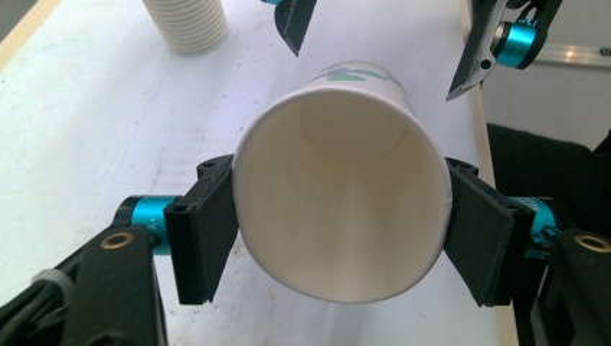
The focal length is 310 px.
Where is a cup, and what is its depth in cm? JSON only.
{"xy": [342, 191], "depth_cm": 14.2}
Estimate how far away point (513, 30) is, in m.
0.116
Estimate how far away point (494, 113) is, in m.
0.958
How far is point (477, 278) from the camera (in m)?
0.077
